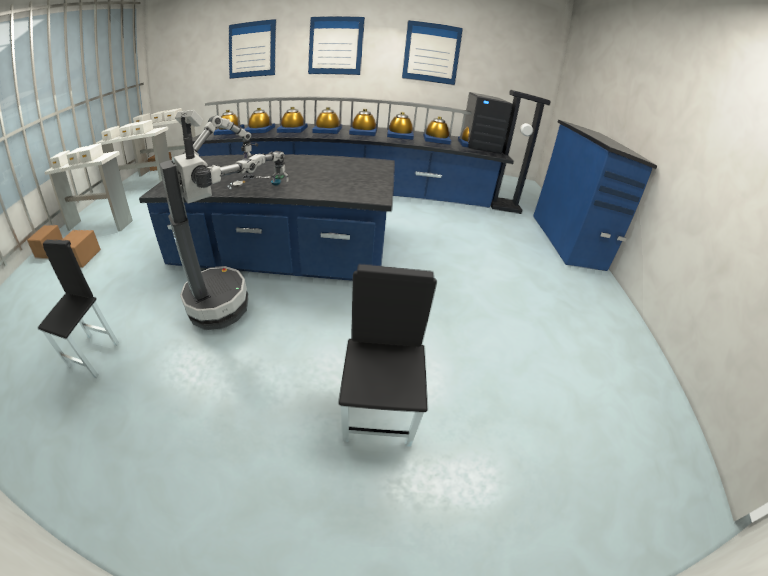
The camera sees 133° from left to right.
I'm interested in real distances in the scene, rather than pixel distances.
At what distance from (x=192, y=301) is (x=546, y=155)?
20.710 ft

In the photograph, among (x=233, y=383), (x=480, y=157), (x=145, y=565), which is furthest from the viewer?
(x=480, y=157)

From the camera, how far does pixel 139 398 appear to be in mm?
1813

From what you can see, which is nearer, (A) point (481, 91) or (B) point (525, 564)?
(B) point (525, 564)

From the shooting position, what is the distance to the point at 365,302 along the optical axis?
63.84 inches

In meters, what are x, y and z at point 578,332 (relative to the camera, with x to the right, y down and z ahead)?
(1.839, 0.421, 2.731)

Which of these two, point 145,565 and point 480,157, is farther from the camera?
point 480,157

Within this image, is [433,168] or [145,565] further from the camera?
[433,168]

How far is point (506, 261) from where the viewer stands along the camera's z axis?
3549mm

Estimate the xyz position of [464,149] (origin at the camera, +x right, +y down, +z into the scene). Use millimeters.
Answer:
(1082, -1862, 4085)

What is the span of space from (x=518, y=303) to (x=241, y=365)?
2489 millimetres

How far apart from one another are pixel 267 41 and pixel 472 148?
4.19 m

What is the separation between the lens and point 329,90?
5224 millimetres

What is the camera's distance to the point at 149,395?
1.85m

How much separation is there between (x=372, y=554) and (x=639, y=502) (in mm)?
1821

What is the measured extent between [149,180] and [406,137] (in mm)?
4767

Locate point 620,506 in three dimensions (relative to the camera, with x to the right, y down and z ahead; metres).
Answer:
(1.566, 1.447, 1.445)

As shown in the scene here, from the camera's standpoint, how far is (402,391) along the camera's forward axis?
159.4cm

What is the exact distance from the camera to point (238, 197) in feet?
8.09

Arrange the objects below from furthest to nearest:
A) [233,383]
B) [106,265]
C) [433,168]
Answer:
[433,168] → [106,265] → [233,383]

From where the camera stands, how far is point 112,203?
10.532 ft

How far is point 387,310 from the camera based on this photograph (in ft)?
5.41

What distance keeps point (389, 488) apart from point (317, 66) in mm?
6156
